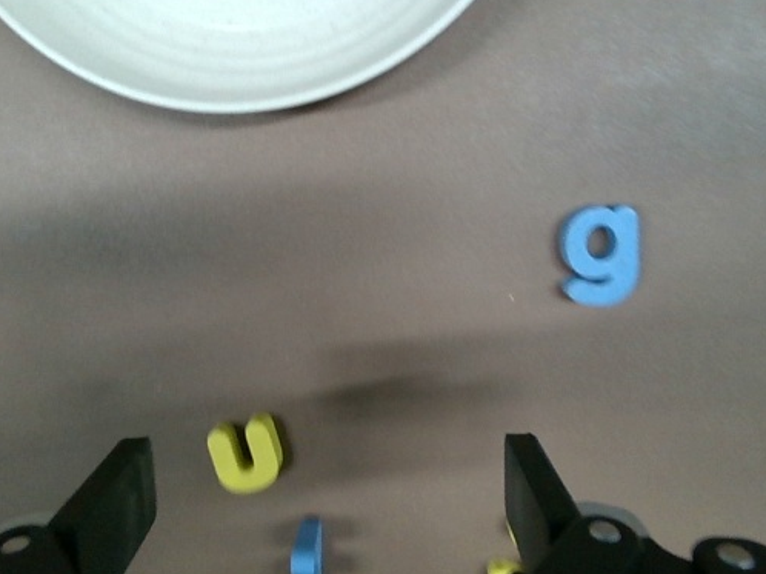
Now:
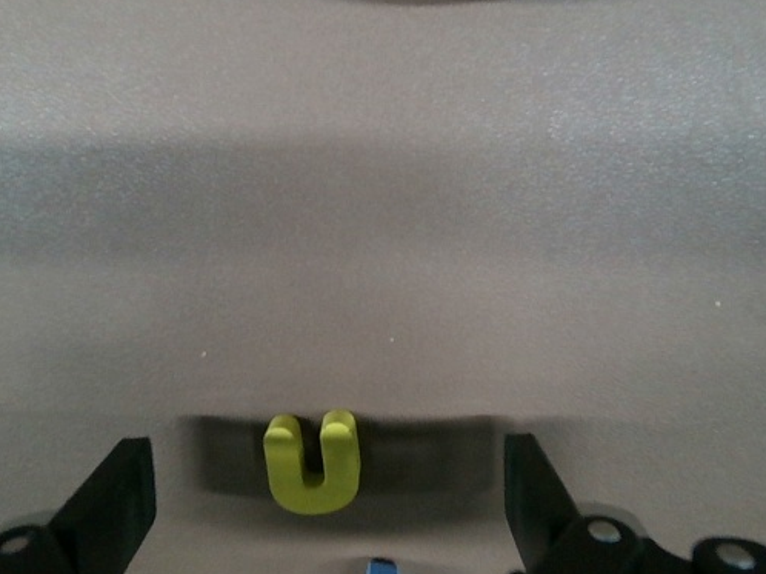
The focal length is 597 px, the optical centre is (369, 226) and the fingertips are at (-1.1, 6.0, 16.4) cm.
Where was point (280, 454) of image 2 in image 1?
[221, 451]
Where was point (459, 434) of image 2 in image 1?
[348, 416]
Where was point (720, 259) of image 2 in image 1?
[507, 264]
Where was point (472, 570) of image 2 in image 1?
[378, 517]
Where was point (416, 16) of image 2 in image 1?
[262, 132]
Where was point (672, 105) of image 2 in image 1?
[452, 162]
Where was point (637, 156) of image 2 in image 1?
[436, 199]
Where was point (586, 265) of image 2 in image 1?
[417, 282]
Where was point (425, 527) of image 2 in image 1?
[336, 488]
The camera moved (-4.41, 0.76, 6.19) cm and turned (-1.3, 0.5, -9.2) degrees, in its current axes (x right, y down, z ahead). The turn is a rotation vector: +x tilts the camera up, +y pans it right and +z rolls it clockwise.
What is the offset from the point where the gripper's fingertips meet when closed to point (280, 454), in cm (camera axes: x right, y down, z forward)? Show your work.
Same point in image 1: (221, 451)
Lens distortion: small
Without the rotation = (221, 451) rotated by (1.3, -0.5, 9.2) degrees = (184, 410)
Disparity in x = 184 - 280 = -96 px
Pixels from centre = 184 - 369 = -185 px
Depth = (focal length · move right - pixels from centre · move ahead) / disparity = (597 · (-4.41) - (-185) · 6.19) / (-96) = (-2632.77 - (-1145.15)) / (-96) = -1487.62 / (-96) = 15.5 cm
Right of the camera = (x - centre x) · depth / focal length = (280 - 369) · 15.5 / 597 = -2.3 cm
Down from the camera = (y - centre y) · depth / focal length = (454 - 226) · 15.5 / 597 = 5.9 cm
From the fingertips = (right, down, depth) - fingertips = (-2.3, 5.9, 15.5) - (-1.1, 6.0, 16.4) = (-1.2, -0.1, -0.9) cm
Between the fingers? yes
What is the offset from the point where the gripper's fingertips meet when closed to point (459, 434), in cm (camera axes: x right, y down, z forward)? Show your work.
Same point in image 1: (348, 416)
Lens distortion: small
Without the rotation = (348, 416) rotated by (1.3, -0.5, 9.2) degrees = (314, 395)
Disparity in x = 314 - 459 = -145 px
Pixels from centre = 314 - 369 = -55 px
Depth = (focal length · move right - pixels from centre · move ahead) / disparity = (597 · (-4.41) - (-55) · 6.19) / (-145) = (-2632.77 - (-340.45)) / (-145) = -2292.32 / (-145) = 15.8 cm
Right of the camera = (x - centre x) · depth / focal length = (459 - 369) · 15.8 / 597 = 2.4 cm
Down from the camera = (y - centre y) · depth / focal length = (434 - 226) · 15.8 / 597 = 5.5 cm
From the fingertips = (right, down, depth) - fingertips = (2.4, 5.5, 15.8) - (-1.1, 6.0, 16.4) = (3.5, -0.5, -0.6) cm
Between the fingers? maybe
